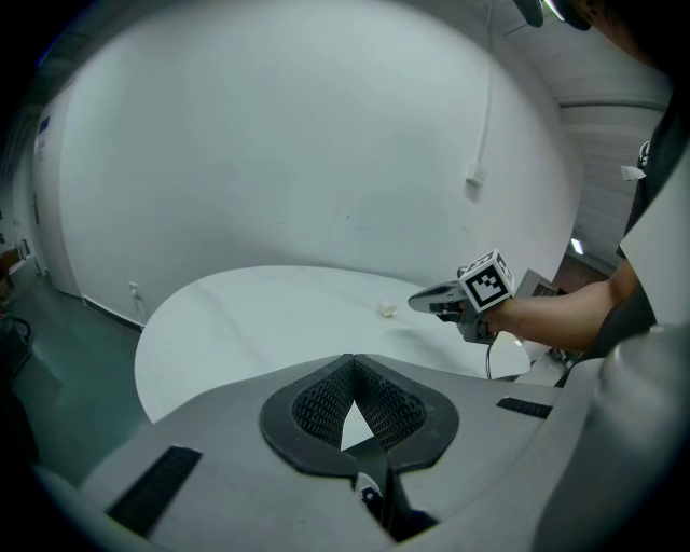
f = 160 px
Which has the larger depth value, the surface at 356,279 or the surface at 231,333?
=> The surface at 356,279.
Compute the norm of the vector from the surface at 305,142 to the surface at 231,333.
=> roughly 0.625 m
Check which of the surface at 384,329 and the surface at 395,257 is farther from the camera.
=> The surface at 395,257, it's more distant.
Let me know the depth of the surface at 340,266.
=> 0.695 m or so.
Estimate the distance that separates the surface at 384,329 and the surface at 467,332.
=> ~0.207 m
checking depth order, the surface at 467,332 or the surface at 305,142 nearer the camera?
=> The surface at 467,332 is closer to the camera.
